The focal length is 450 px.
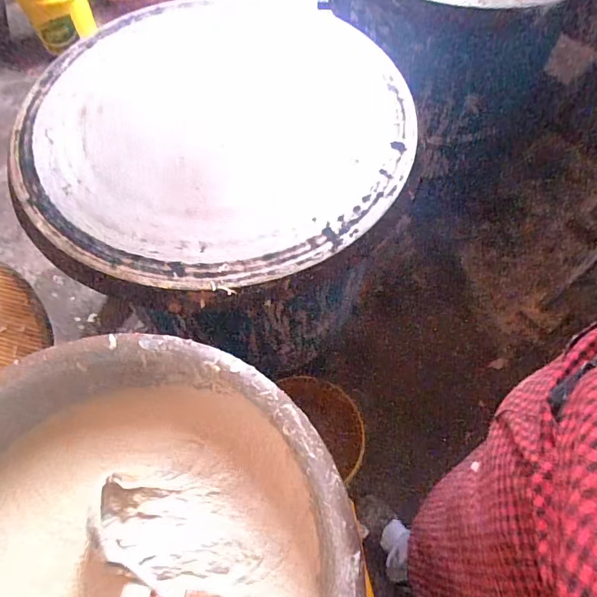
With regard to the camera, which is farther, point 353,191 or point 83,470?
point 353,191

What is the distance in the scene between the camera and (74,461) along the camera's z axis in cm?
57.3

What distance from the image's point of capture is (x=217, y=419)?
613mm

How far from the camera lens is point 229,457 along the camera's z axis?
1.963ft

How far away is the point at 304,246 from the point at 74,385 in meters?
0.352

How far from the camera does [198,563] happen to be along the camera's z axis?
537 millimetres

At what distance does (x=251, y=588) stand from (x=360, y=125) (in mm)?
669

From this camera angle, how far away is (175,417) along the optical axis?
2.001ft

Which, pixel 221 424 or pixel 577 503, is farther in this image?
pixel 221 424

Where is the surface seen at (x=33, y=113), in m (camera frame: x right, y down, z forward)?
(-0.422, -0.294, 0.720)

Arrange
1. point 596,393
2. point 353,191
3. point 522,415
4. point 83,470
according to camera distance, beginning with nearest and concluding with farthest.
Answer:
1. point 596,393
2. point 522,415
3. point 83,470
4. point 353,191

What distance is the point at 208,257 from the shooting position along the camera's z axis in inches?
23.75

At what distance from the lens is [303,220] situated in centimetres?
63.4

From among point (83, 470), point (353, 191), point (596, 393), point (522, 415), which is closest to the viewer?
point (596, 393)

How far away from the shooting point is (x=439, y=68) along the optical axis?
1.052 metres

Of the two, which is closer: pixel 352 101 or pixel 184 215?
pixel 184 215

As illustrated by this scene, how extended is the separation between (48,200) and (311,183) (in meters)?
0.377

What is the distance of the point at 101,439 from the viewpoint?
1.915ft

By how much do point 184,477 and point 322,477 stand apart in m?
0.193

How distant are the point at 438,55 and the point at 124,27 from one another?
0.665m

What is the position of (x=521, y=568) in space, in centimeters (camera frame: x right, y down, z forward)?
(16.2, 19.6, 32.4)

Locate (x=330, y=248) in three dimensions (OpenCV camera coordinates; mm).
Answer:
(44, -68, 614)

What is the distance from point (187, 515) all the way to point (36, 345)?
15.44 inches
